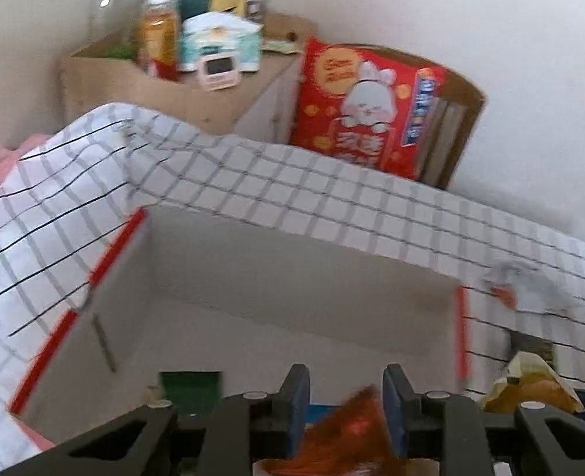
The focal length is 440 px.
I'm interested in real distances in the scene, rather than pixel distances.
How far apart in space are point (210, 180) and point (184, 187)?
3.9 cm

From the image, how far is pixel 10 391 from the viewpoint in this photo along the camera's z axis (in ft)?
1.05

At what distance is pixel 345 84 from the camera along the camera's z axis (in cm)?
102.9

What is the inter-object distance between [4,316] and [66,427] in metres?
0.17

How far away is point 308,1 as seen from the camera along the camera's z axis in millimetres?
1069

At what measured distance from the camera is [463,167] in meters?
1.24

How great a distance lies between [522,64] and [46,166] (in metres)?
1.13

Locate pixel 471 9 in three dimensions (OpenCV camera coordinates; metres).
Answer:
(0.446, -0.613, 0.960)

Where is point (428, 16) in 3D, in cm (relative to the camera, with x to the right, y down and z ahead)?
(34.1, -59.6, 100.7)

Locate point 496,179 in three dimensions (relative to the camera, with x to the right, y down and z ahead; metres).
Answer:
(0.623, -0.190, 1.233)

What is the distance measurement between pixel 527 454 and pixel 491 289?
458 millimetres

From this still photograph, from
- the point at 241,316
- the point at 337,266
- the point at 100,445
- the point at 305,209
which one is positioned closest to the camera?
the point at 100,445

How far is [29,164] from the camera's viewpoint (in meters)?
0.51

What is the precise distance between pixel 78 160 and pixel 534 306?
0.61 metres

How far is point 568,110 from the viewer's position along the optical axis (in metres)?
1.03

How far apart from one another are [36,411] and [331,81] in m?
0.98

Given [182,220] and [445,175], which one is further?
[445,175]

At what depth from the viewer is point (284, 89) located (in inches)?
36.99

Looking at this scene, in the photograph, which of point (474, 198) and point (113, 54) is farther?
point (474, 198)

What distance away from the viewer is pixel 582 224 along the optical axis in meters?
1.23

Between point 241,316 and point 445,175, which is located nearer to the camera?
point 241,316

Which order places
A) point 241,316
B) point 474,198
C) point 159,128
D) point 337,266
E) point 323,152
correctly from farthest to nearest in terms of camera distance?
point 474,198 → point 323,152 → point 159,128 → point 241,316 → point 337,266

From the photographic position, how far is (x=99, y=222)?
0.48 m
